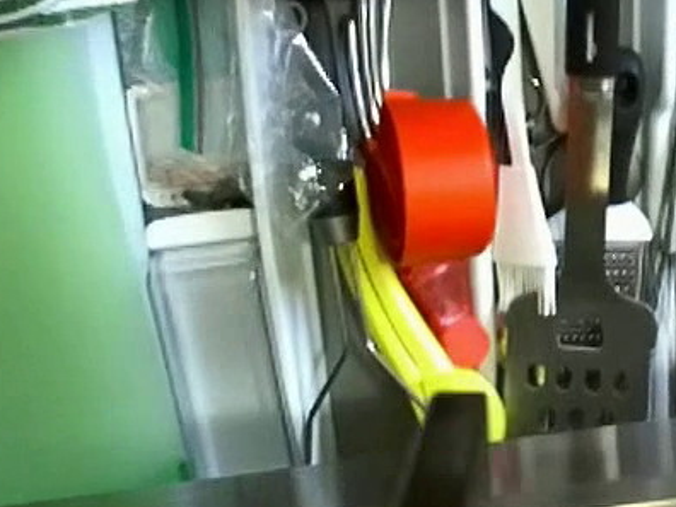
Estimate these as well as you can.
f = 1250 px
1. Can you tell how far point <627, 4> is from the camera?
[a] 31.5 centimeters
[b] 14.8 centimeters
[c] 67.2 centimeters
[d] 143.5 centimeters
c
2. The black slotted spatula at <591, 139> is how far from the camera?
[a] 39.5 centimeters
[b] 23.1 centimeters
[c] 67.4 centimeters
c
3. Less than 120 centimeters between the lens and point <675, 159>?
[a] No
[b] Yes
b
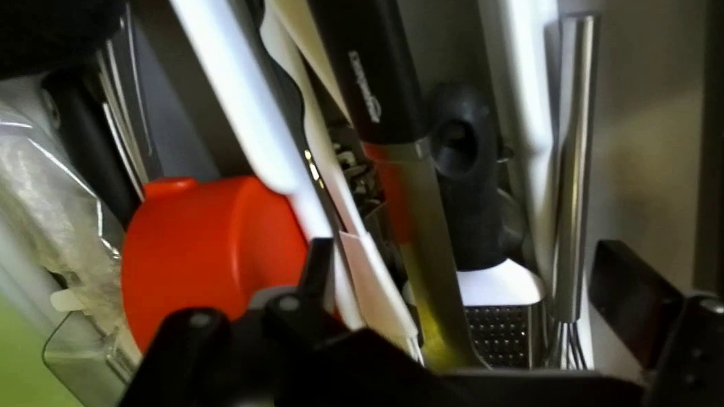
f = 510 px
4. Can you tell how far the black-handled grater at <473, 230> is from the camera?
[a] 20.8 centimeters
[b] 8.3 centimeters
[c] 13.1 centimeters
a
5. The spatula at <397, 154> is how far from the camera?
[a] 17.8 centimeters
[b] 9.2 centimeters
a
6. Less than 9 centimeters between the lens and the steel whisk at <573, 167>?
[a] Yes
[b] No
b
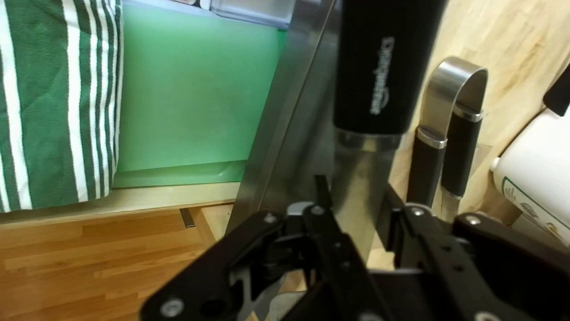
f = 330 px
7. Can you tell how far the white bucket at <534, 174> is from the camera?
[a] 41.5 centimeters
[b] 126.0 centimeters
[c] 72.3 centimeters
a
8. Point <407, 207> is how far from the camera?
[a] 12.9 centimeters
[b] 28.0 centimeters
a
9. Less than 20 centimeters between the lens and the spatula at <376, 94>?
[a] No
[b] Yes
b
